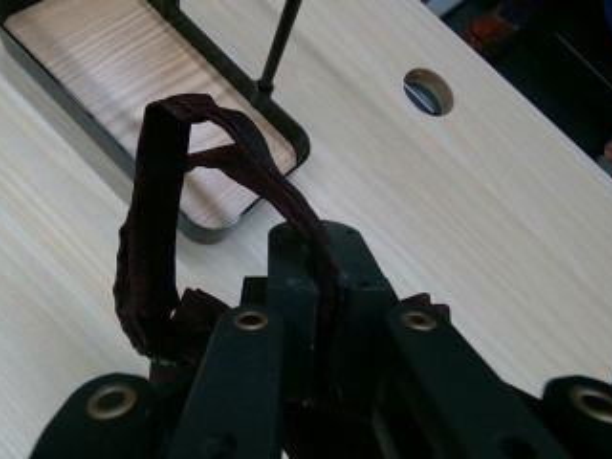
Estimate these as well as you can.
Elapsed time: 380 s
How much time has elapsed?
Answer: The elapsed time is 380 s.
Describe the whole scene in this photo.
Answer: A black gripper reaches over a pale wood-grain tabletop, with a dark reddish strap looped at its jaws. A dark-edged tray with a wooden-looking base sits beyond it, and there is a round hole in the tabletop to the right. The area past the table's edge is dark.
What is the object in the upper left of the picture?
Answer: It is a dark-framed tray with a wood-look base.
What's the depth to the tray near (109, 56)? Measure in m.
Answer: 0.264 m.
